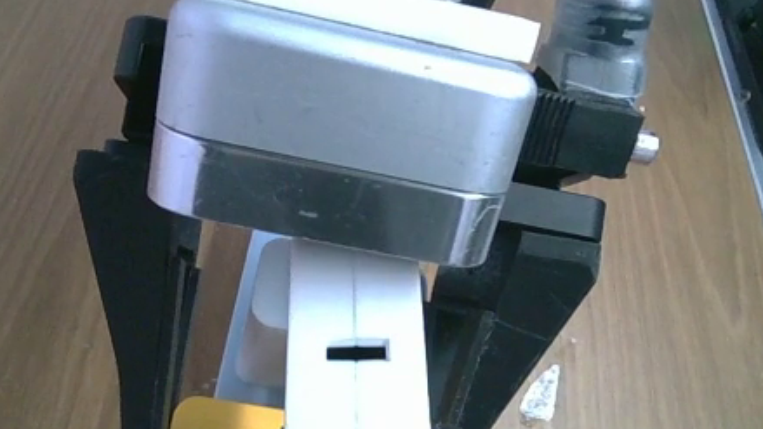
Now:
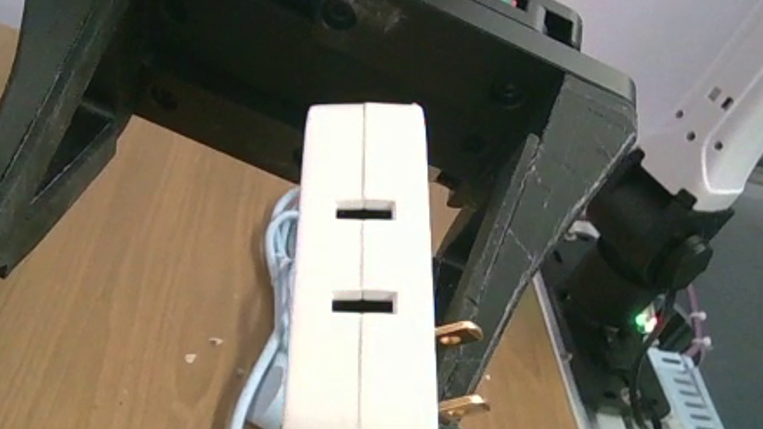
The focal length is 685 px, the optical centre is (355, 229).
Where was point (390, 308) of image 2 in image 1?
moved
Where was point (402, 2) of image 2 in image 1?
moved
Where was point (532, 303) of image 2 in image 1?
[700, 29]
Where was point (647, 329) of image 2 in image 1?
out of view
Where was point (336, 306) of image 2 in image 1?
moved
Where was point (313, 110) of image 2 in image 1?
moved
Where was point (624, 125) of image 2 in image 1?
moved
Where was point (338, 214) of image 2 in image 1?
moved
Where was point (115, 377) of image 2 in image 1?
hidden
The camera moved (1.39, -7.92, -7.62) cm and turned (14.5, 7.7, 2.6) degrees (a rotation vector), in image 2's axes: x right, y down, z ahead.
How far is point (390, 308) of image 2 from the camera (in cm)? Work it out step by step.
In image 1: it moved, so can't triangulate
Depth by eye ≈ 7.9 cm
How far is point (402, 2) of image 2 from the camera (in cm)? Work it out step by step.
In image 1: it moved, so can't triangulate
Depth by eye ≈ 13.7 cm
